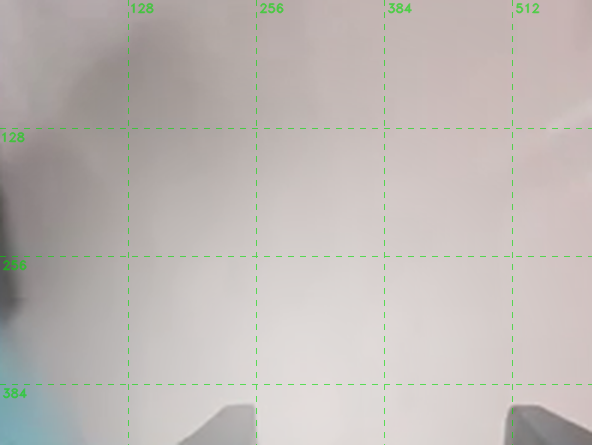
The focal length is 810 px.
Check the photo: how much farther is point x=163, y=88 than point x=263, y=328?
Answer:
4.5 cm
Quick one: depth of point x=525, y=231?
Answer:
16.7 cm
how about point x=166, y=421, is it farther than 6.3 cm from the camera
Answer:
Yes
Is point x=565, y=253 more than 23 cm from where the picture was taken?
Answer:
No
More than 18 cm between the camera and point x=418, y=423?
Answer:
No
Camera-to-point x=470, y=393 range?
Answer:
14.7 cm
